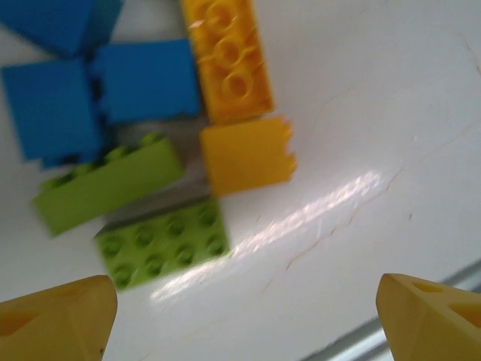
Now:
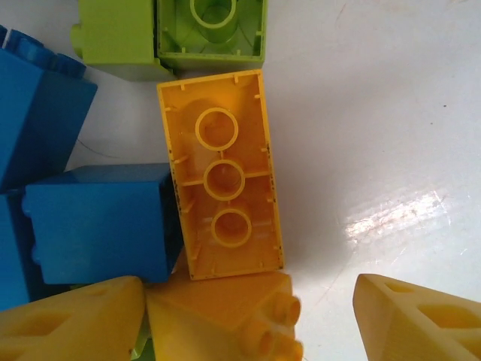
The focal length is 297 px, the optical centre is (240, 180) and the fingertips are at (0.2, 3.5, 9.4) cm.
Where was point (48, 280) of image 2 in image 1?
[116, 117]
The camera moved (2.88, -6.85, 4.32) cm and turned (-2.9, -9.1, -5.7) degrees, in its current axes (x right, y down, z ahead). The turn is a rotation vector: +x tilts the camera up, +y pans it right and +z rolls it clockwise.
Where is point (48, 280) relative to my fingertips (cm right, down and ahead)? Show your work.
In image 1: (116, 117)
Lens distortion: small
Corrected for the turn = (116, 117) rotated by (2.9, 9.1, 5.7) degrees = (174, 95)
Disparity in y = 95 - 280 = -185 px
Pixels from centre = 95 - 180 = -85 px
Depth = (focal length · move down - pixels from centre · move ahead) / disparity = (297 · (-6.85) - (-85) · 4.32) / (-185) = (-2034.45 - (-367.2)) / (-185) = -1667.25 / (-185) = 9.0 cm
Right of the camera = (x - centre x) · depth / focal length = (48 - 240) · 9.0 / 297 = -5.8 cm
Down from the camera = (y - centre y) · depth / focal length = (280 - 180) · 9.0 / 297 = 3.0 cm
Offset = (right, down, depth) - fingertips = (-5.8, 3.0, 9.0) - (0.2, 3.5, 9.4) = (-6.0, -0.5, -0.4) cm
Between the fingers? no
